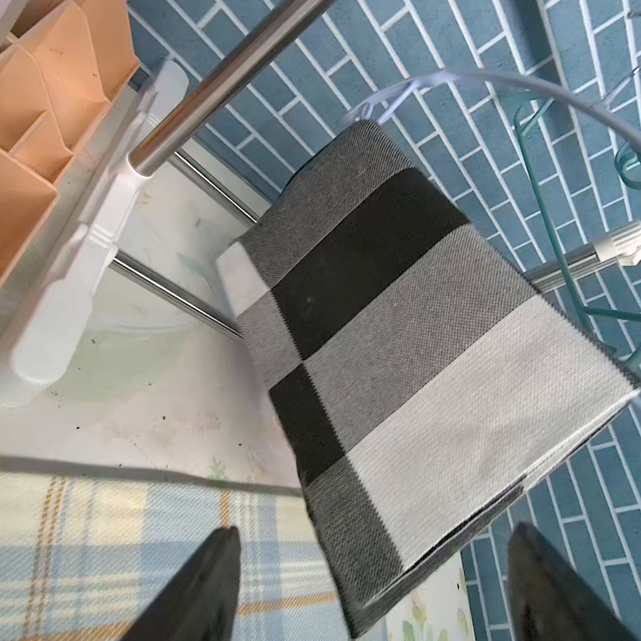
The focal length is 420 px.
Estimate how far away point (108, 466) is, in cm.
31.4
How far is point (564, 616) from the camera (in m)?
0.066
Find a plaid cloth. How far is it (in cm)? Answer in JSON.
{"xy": [438, 386], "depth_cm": 29.2}
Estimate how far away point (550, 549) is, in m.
0.081
